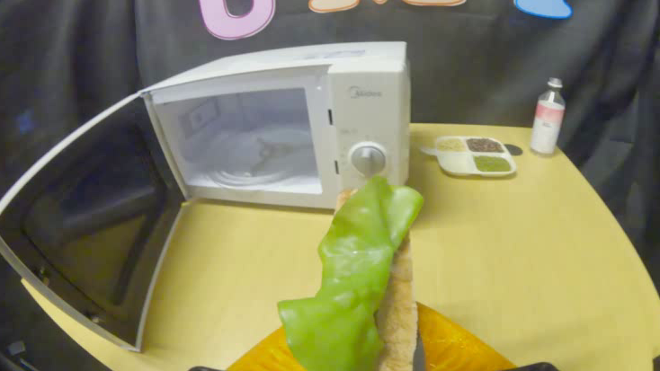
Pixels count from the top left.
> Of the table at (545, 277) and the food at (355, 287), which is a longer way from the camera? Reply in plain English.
In terms of distance to the camera, between the table at (545, 277) and the food at (355, 287) the larger belongs to the table.
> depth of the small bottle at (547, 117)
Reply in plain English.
From the lens, the small bottle at (547, 117) is about 47.8cm away.
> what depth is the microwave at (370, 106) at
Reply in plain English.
The microwave at (370, 106) has a depth from the camera of 31.1cm.
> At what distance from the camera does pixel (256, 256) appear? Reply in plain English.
The distance between the camera and pixel (256, 256) comes out to 40.4cm.
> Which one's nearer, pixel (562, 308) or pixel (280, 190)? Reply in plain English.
Pixel (562, 308) and pixel (280, 190) differ in depth, and the closer of them is pixel (562, 308).
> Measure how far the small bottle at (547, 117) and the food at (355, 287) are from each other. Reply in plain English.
In the real scene, the small bottle at (547, 117) and the food at (355, 287) are separated by 63.2cm, point to point.
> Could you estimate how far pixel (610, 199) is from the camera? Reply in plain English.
The estimated depth of pixel (610, 199) from the camera is 62.8cm.
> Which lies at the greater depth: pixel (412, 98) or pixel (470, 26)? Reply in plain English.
Comparing pixel (412, 98) with pixel (470, 26), the object at greater depth is pixel (412, 98).
